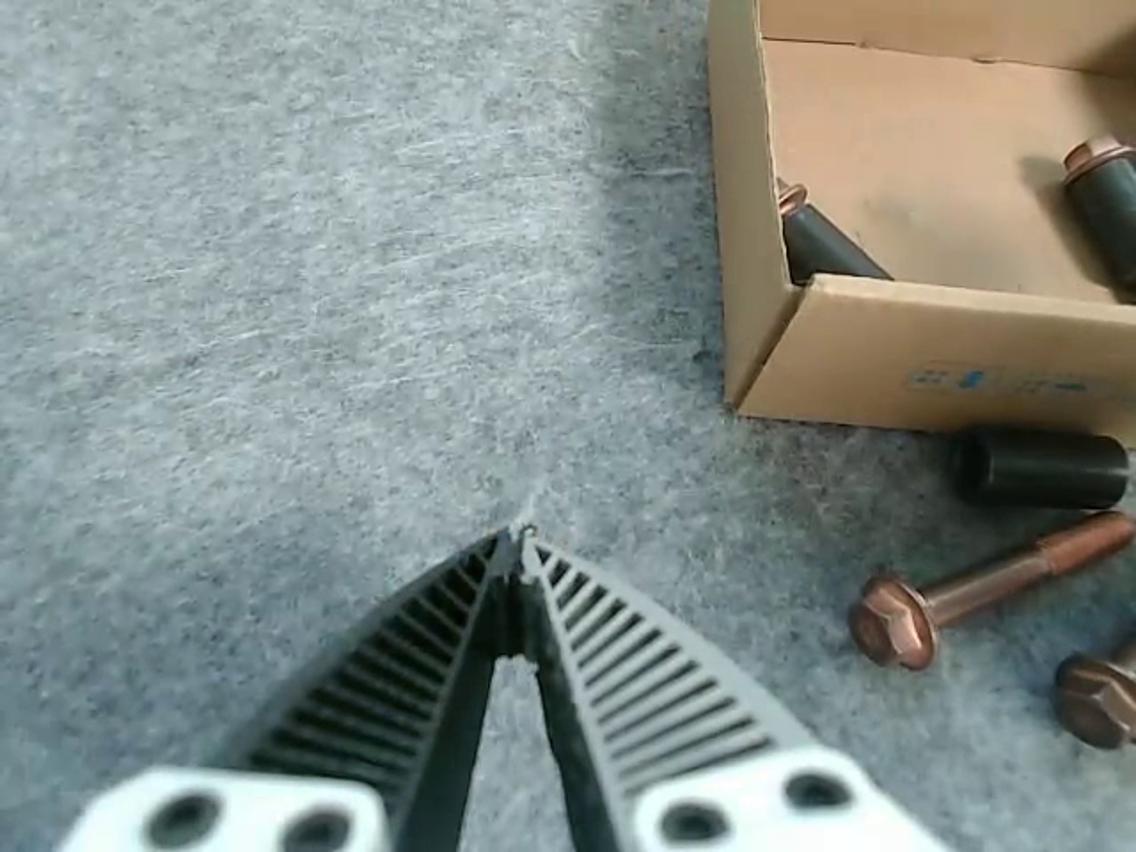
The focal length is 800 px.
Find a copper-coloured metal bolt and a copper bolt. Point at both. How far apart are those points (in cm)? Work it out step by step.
Copper-coloured metal bolt: at (1094, 700), depth ≈ 16.5 cm
Copper bolt: at (897, 620), depth ≈ 16.7 cm
Gap across the image ≈ 4.3 cm
Depth gap = 16.7 - 16.5 = 0.2 cm
Straight-line distance = √(gap across the image² + depth gap²) = √(4.3² + 0.2²) = 4.3 cm
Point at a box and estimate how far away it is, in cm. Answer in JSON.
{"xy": [929, 119], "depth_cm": 25.3}
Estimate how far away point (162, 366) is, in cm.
19.9
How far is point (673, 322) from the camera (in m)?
0.214
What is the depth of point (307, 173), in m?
0.231
